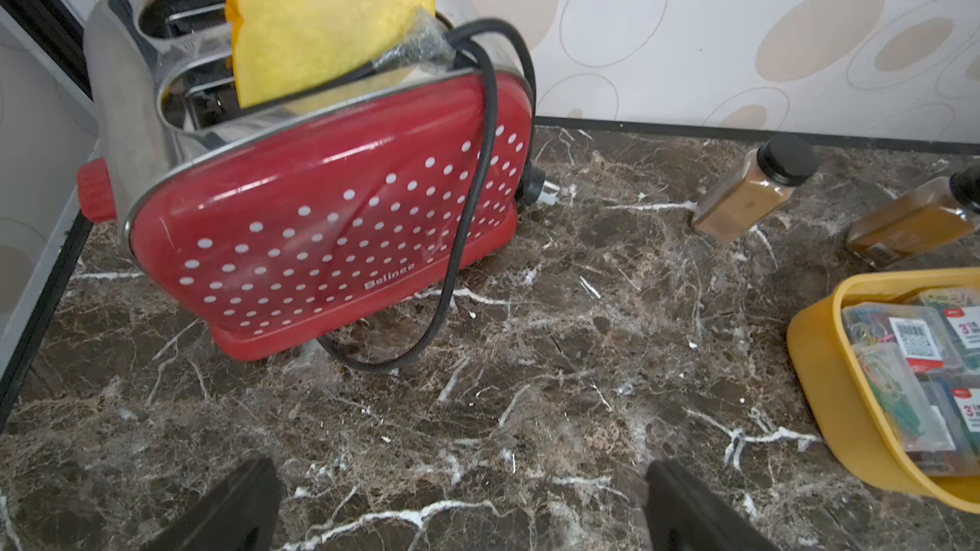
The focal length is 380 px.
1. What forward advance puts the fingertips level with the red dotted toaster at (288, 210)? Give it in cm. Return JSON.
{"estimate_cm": 11.8}
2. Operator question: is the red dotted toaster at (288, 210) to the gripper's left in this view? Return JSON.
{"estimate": true}
